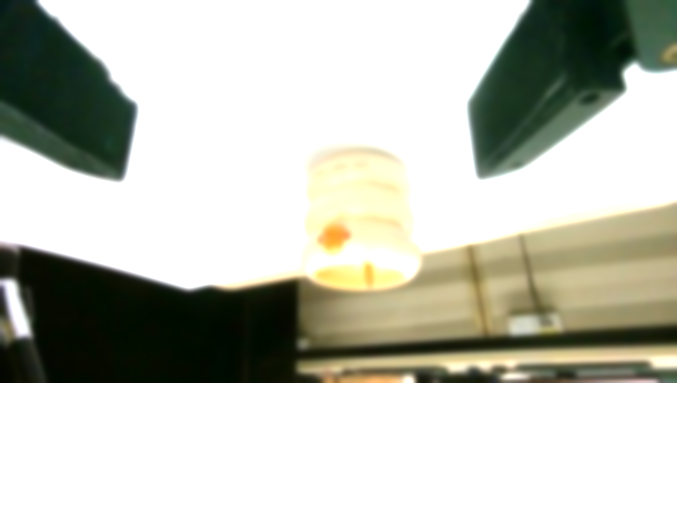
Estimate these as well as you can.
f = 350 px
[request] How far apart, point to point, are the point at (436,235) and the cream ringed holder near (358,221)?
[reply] 23.3 centimetres
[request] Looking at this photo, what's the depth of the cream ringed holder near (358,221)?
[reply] 26.1 centimetres
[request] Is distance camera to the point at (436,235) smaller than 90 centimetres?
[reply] Yes
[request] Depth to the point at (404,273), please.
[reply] 29.5 centimetres
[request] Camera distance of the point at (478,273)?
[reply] 143.9 centimetres
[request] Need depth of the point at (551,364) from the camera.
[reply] 129.1 centimetres
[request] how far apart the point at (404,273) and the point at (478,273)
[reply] 128.9 centimetres
